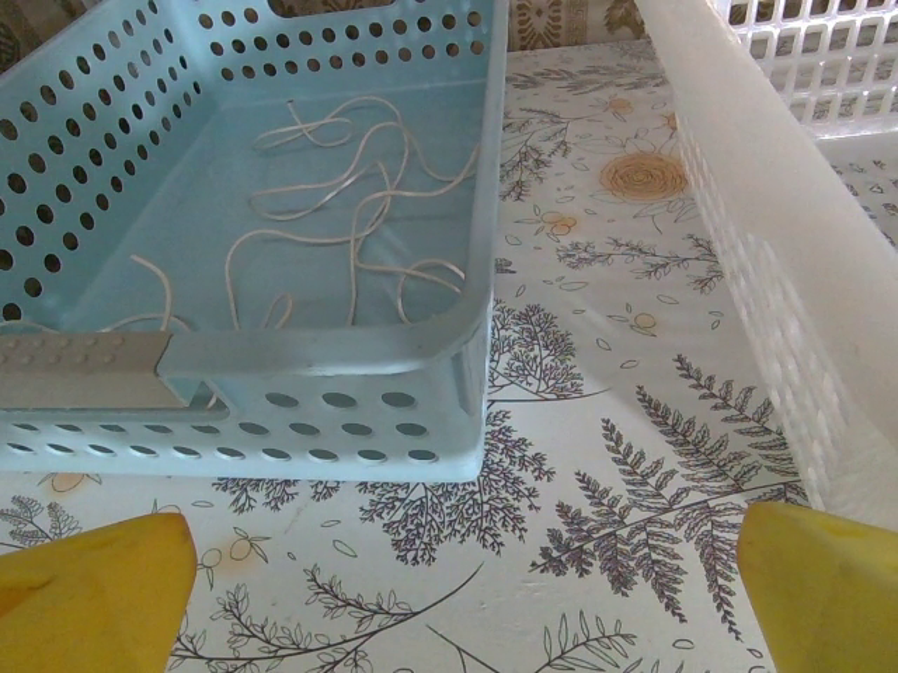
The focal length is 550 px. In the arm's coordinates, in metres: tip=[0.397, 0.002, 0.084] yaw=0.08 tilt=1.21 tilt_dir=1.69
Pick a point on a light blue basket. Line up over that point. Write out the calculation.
Light blue basket: at (281, 363)
Where the gripper would land: (495, 642)
Gap right in the image: about -0.033 m
Gap up in the image: about 0.030 m
Image right, in the arm's axes = (cos(yaw), sin(yaw)) = (cos(0.08), sin(0.08)) = (0.997, 0.080)
Image up, in the arm's axes = (-sin(yaw), cos(yaw)) = (-0.080, 0.997)
Move = gap right * image right + gap up * image up = -0.033 * (0.997, 0.080) + 0.030 * (-0.080, 0.997) = (-0.035, 0.027) m
New position = tip + move = (0.397, 0.002) + (-0.035, 0.027) = (0.362, 0.029) m
Length of the move = sqrt((-0.035)^2 + 0.027^2) = 0.044 m
Lined up before the move (within 0.02 m)? 0.044 >= 0.02, so no
